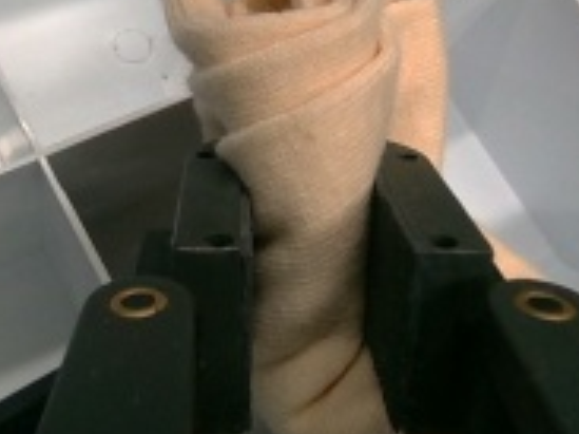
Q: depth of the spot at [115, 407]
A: Around 5.7 centimeters.
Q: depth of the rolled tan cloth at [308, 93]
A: Around 8.4 centimeters.
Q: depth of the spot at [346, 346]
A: Around 9.7 centimeters.
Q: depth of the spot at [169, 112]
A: Around 11.9 centimeters.
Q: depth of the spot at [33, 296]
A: Around 15.3 centimeters.
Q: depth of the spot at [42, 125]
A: Around 16.5 centimeters.
